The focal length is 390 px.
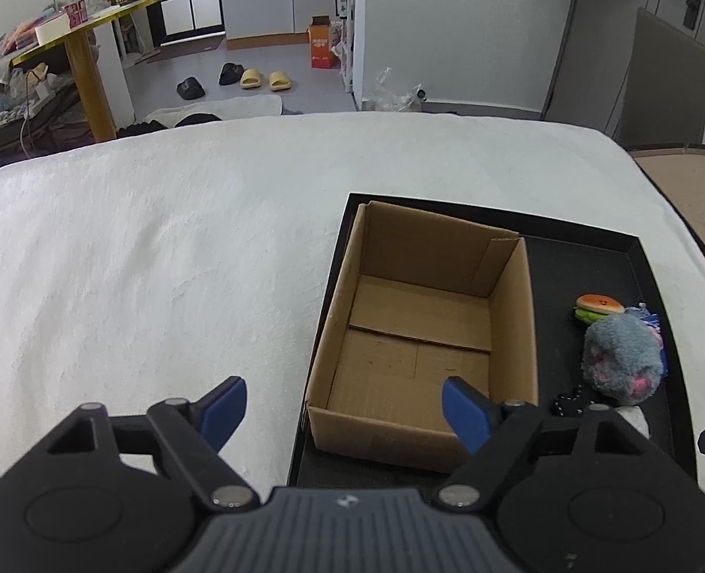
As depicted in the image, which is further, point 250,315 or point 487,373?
point 250,315

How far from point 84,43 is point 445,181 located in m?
0.992

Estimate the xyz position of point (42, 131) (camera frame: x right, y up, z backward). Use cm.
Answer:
(-97.7, 49.5, -85.8)

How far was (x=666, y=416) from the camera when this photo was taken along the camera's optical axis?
0.290 meters

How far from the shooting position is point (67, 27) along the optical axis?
52.4cm

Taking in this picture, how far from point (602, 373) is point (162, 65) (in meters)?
2.756

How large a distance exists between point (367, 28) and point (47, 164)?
3.851 feet

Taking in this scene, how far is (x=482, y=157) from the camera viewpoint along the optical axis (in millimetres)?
562

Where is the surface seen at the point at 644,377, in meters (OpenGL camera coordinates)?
(0.251, -0.077, -0.255)

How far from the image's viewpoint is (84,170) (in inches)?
21.32

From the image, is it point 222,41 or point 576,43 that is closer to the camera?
point 576,43

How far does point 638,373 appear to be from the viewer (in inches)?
10.14

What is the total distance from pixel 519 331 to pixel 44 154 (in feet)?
4.477

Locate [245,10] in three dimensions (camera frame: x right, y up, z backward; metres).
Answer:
(-0.665, 1.743, -1.915)

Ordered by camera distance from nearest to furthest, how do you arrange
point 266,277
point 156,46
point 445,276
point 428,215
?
point 428,215, point 445,276, point 266,277, point 156,46

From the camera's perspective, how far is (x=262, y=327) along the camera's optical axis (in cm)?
36.1

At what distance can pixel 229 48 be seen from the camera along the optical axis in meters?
2.109

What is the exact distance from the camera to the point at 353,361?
0.325 meters

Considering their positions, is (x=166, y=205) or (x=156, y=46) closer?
(x=166, y=205)

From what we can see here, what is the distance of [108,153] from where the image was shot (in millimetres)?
571

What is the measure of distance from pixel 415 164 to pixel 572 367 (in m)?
0.357

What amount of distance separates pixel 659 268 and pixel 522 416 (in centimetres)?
51.1

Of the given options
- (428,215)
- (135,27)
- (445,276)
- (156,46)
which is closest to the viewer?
(428,215)
